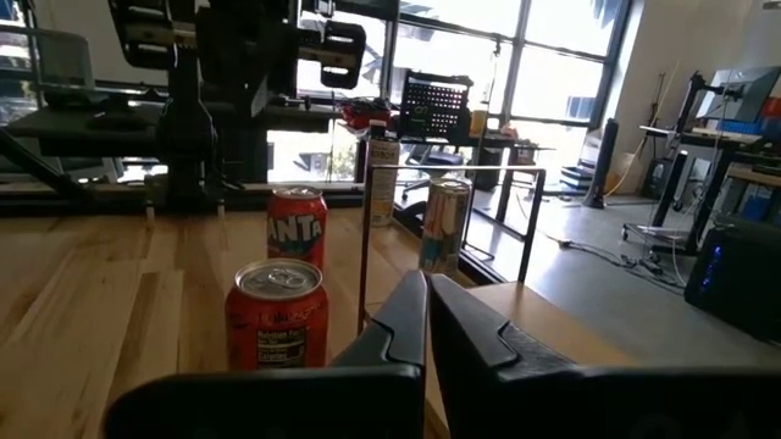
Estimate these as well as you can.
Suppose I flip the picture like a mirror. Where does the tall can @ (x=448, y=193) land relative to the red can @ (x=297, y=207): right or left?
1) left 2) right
1
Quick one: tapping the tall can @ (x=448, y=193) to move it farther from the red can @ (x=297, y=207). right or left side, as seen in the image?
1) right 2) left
2
